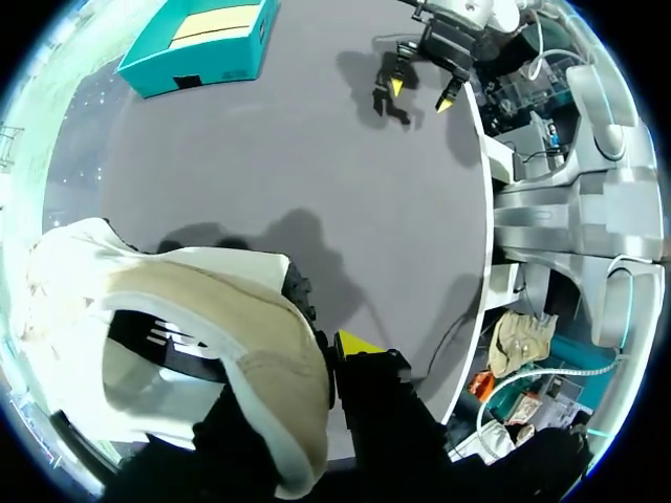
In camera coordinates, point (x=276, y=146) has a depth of 14.9 inches.
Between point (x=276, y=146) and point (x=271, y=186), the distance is 3.1 inches.
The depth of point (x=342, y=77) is 15.3 inches.
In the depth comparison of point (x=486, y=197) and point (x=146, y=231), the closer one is point (x=146, y=231).
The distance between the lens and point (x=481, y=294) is 20.5 inches.
